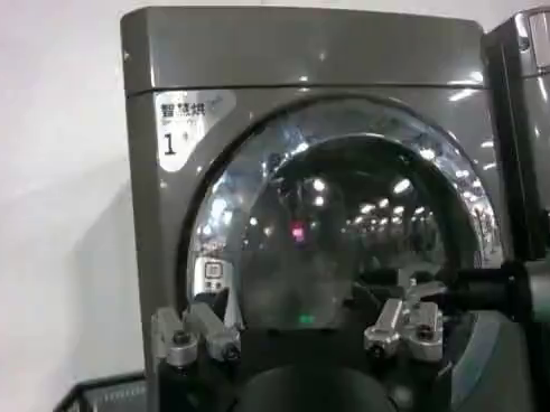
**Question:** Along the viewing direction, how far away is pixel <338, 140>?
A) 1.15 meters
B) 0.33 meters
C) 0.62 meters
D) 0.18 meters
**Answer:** C

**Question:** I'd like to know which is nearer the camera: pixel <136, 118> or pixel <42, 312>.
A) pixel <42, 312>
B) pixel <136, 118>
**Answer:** B

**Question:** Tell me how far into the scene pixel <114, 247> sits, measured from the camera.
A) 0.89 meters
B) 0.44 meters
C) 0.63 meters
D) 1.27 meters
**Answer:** D

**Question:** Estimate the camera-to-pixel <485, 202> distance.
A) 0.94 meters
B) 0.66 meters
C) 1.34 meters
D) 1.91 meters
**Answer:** B

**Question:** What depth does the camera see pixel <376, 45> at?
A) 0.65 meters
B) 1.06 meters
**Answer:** A

